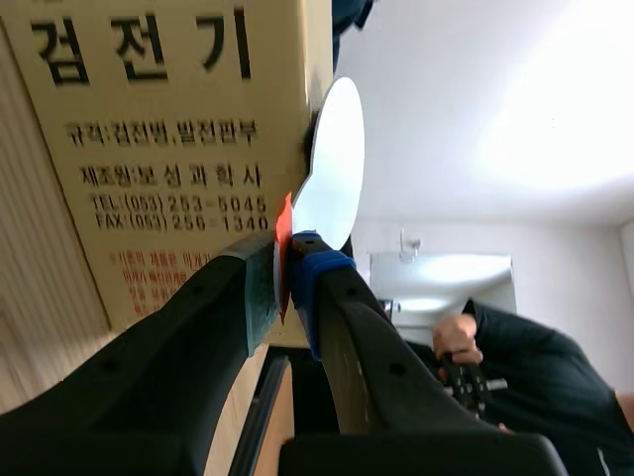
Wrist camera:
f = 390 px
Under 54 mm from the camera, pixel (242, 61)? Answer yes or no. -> No.
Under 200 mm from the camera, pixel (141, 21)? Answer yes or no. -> Yes.
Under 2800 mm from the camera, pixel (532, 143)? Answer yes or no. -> Yes.
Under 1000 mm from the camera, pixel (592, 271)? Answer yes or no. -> No.
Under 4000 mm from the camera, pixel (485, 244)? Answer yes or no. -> Yes.
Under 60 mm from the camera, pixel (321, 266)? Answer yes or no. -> No.
